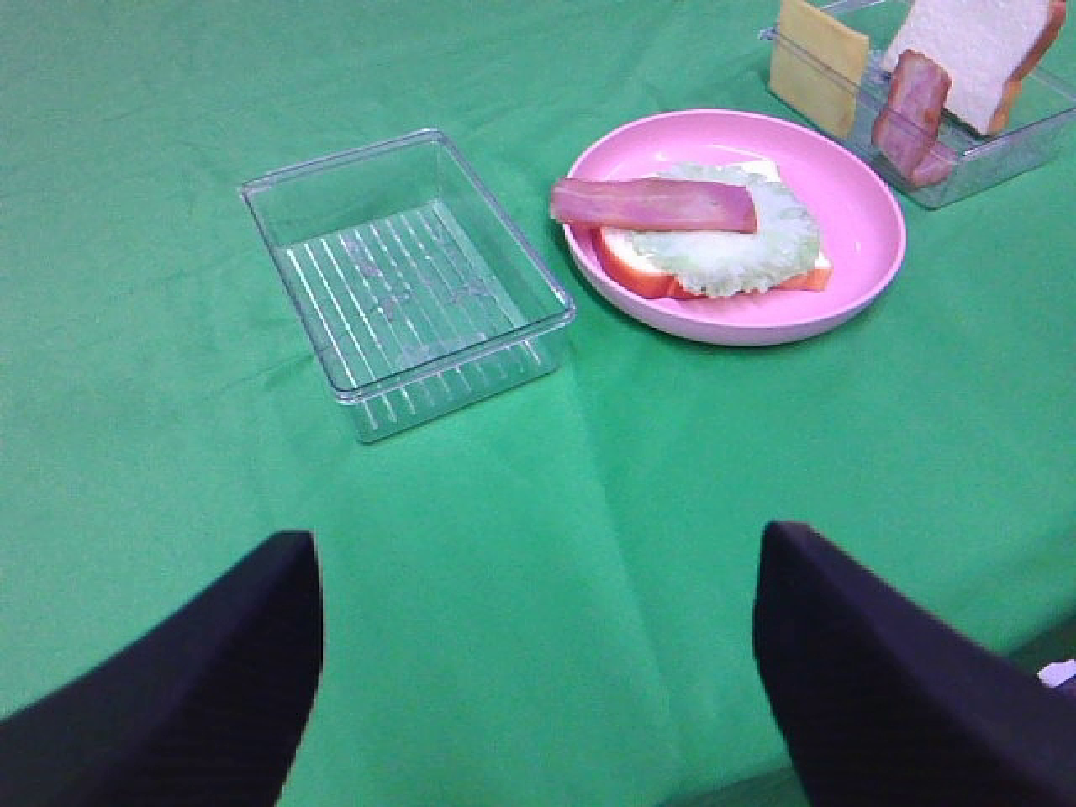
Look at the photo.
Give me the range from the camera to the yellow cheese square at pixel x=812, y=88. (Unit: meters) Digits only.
0.613

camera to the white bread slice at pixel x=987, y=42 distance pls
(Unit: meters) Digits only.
0.591

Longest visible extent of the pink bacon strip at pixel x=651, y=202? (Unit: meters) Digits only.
0.124

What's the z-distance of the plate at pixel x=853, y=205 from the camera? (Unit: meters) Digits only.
0.543

